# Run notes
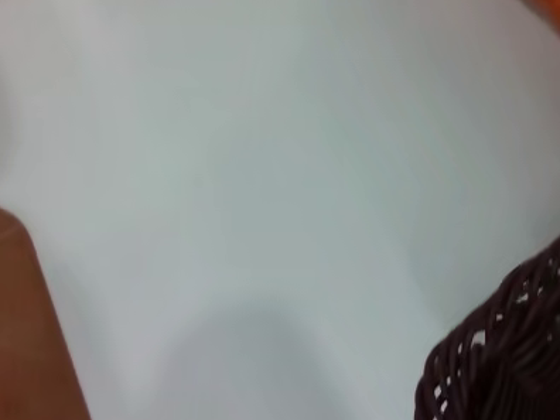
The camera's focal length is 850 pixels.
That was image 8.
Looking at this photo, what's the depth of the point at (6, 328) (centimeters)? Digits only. 134.4
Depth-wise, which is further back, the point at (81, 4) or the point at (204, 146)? point at (81, 4)
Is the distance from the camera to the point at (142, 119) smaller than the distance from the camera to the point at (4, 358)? yes
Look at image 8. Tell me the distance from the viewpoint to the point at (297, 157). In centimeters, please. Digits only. 43.3
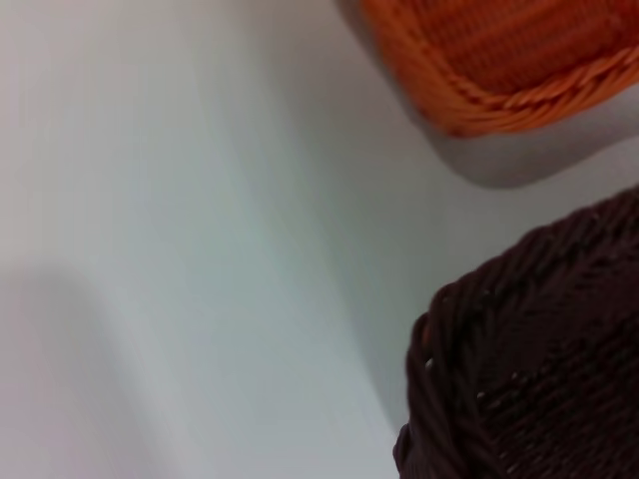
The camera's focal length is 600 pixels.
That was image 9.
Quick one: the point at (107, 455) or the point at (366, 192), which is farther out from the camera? point at (366, 192)
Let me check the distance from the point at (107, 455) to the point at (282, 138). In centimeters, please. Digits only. 17.7
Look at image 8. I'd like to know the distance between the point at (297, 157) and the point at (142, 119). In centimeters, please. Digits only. 9.6
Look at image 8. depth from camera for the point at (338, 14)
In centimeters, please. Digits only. 46.2
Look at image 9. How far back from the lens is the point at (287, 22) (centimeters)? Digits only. 34.0
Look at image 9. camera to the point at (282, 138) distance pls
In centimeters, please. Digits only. 32.3
